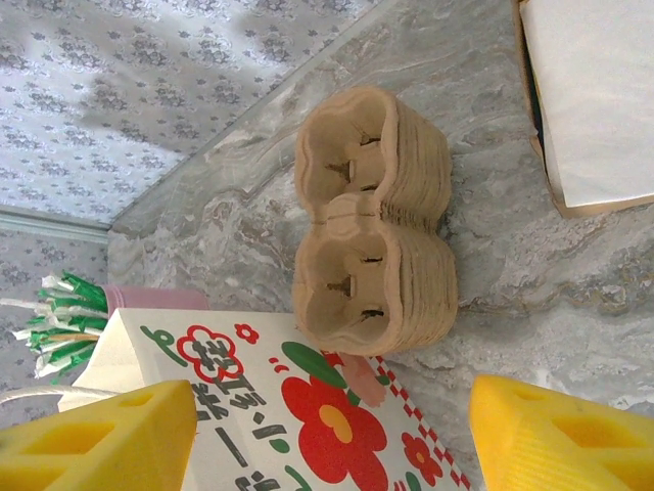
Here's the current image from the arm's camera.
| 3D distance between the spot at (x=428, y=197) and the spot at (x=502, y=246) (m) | 0.091 |
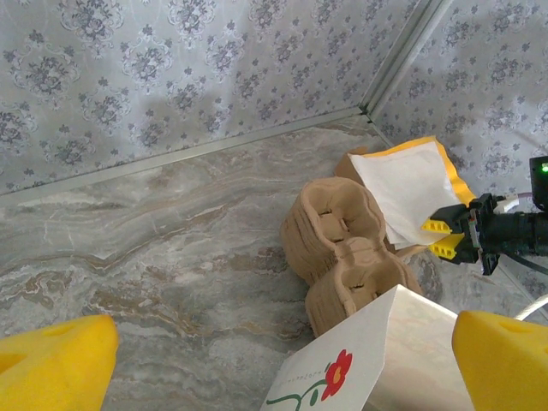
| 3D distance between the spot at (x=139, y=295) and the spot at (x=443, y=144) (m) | 0.679 |
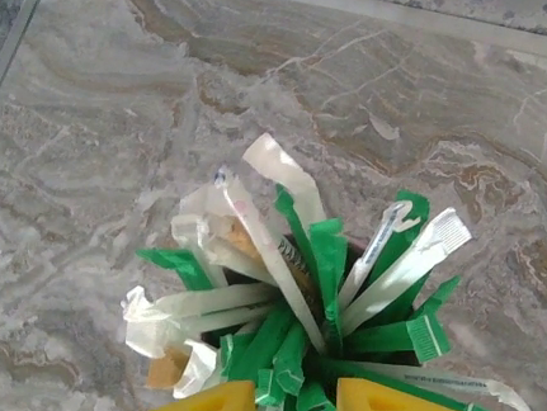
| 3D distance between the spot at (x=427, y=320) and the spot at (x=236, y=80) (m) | 0.320 |
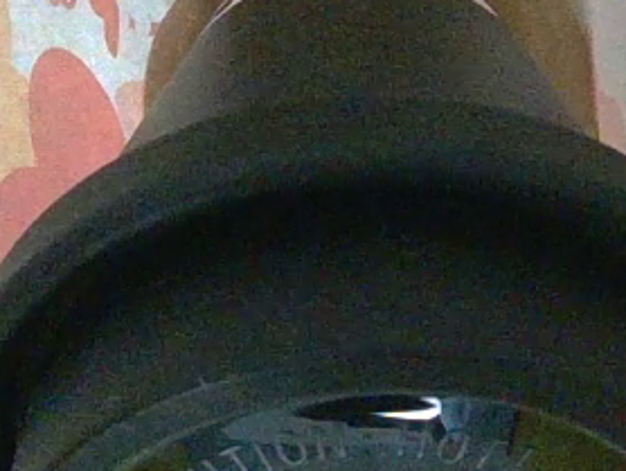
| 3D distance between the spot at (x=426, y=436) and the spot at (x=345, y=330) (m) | 0.011 |
